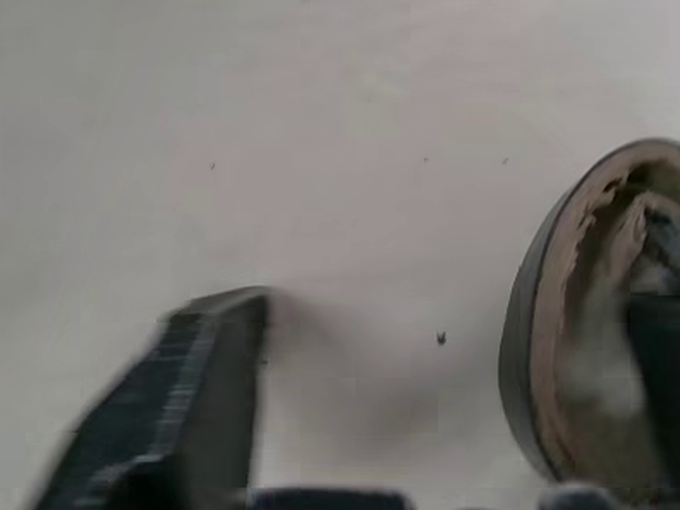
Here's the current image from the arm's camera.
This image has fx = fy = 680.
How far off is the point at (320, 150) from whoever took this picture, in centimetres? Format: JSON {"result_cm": 10.7}
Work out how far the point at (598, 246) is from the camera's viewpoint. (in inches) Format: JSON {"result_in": 4.0}
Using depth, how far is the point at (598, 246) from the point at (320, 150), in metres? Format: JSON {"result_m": 0.045}
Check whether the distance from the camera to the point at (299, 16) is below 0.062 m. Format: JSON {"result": false}
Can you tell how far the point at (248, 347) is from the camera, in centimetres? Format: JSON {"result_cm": 10.0}
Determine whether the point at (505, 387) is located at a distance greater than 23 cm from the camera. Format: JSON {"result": false}
